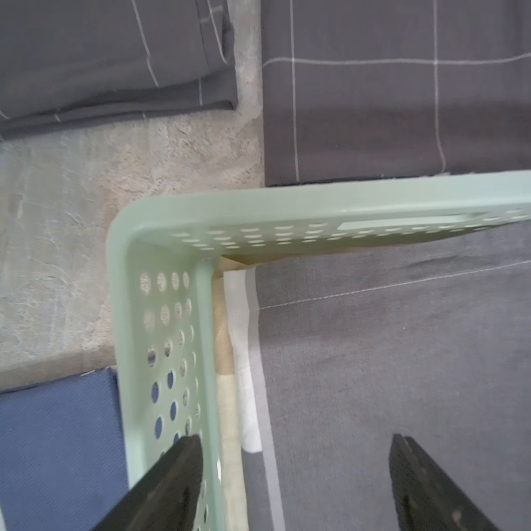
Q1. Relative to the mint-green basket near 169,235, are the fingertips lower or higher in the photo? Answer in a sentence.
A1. In the photo, the fingertips appear lower than the mint-green basket near 169,235.

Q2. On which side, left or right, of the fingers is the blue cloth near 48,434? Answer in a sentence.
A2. In this image, the blue cloth near 48,434 sits on the gripper's left.

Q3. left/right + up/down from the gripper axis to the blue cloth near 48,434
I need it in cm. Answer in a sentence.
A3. To center the blue cloth near 48,434 on the tool axis, the gripper moves 15.2 centimeters to the left and 7.4 centimeters down.

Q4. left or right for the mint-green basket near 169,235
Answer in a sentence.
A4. Compared with the jaws, the mint-green basket near 169,235 is off to the left.

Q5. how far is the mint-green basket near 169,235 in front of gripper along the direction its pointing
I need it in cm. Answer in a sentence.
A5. The along-axis distance from the fingertips to the mint-green basket near 169,235 works out to 5.6 centimeters.

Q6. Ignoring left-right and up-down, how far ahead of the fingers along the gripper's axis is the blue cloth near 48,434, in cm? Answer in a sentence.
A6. The remaining forward travel before the fingers are even with the blue cloth near 48,434 is 5.5 centimeters.

